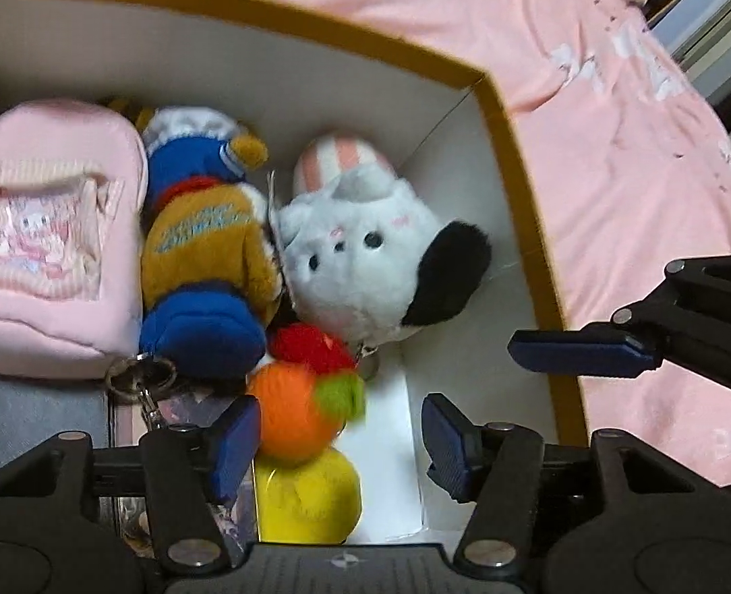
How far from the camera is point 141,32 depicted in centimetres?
17.6

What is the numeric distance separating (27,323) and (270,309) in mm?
88

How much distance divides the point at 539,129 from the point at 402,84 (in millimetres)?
184

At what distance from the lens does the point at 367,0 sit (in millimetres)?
371

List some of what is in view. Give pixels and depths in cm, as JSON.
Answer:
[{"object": "yellow tape measure", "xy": [307, 500], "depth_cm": 19.4}, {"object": "box", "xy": [511, 158], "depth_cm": 21.5}, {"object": "crocheted flower", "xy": [304, 399], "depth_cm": 19.1}]

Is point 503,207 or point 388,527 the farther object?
point 388,527

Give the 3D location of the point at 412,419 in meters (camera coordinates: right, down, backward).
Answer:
(0.026, 0.067, -0.268)

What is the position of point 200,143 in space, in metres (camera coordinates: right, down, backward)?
(-0.069, -0.065, -0.198)

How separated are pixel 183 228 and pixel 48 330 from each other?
6.2cm

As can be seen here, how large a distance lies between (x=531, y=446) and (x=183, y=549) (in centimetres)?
6.9

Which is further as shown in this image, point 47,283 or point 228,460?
point 47,283

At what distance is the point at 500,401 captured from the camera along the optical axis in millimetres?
214

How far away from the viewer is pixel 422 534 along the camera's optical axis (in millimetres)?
245

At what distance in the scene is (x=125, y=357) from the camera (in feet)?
0.528

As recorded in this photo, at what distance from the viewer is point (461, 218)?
0.805ft

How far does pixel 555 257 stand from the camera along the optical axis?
0.274 m

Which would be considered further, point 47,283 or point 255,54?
point 255,54

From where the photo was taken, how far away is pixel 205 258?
171 millimetres
